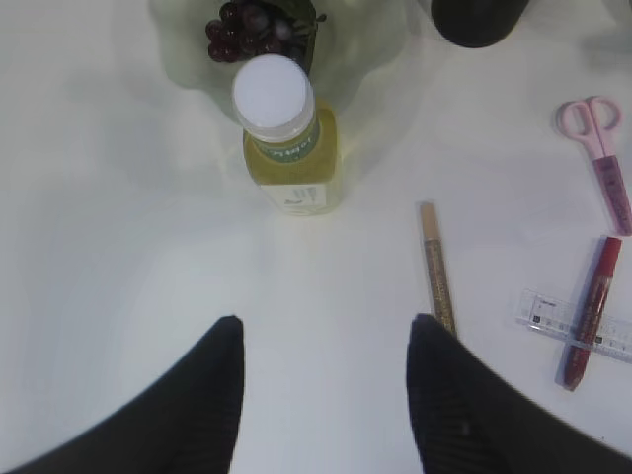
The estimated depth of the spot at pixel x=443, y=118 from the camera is 436 mm.
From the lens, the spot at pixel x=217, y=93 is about 456 mm away.
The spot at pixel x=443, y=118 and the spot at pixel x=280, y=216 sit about 170 mm from each other.
